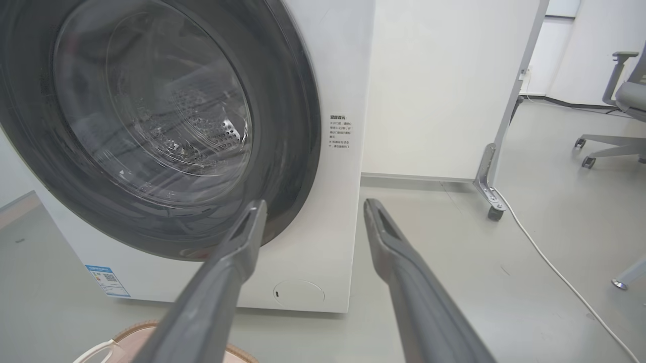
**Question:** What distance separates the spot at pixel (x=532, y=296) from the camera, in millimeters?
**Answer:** 657 millimeters

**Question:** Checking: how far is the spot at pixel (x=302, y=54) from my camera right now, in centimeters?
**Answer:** 29.4 centimeters

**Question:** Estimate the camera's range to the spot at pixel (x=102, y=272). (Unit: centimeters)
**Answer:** 55.6 centimeters

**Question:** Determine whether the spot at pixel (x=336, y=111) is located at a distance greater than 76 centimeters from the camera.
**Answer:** No

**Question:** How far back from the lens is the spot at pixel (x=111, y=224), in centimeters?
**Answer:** 42.7 centimeters

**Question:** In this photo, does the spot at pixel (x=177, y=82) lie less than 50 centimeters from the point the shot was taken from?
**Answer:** Yes

